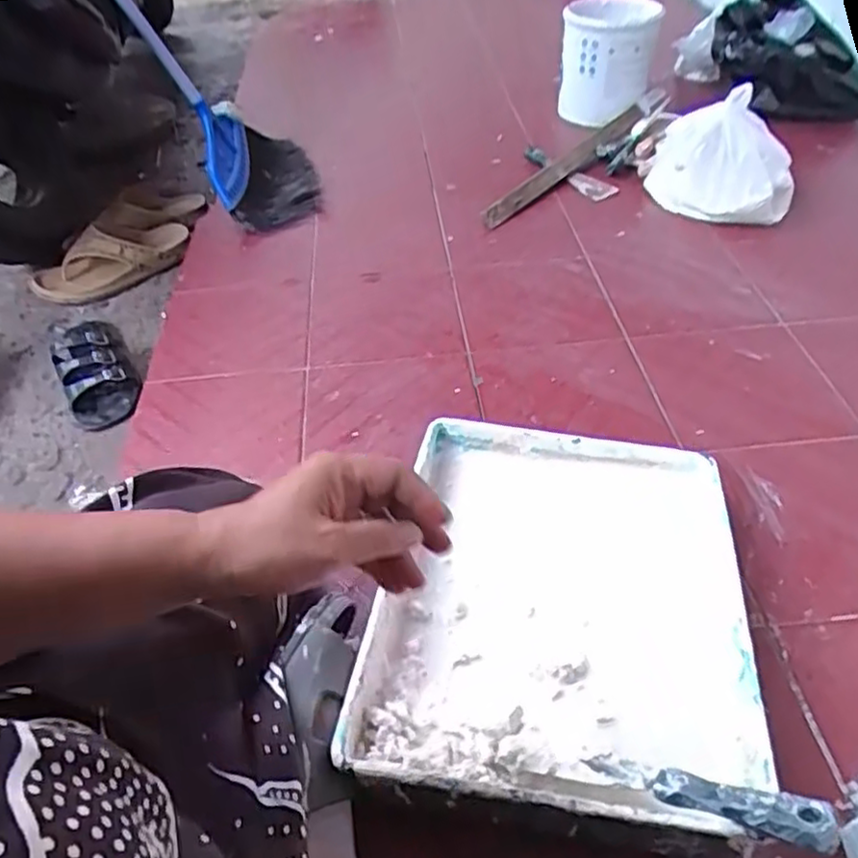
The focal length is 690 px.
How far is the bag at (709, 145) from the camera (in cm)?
108.8
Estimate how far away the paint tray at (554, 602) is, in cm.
58.1
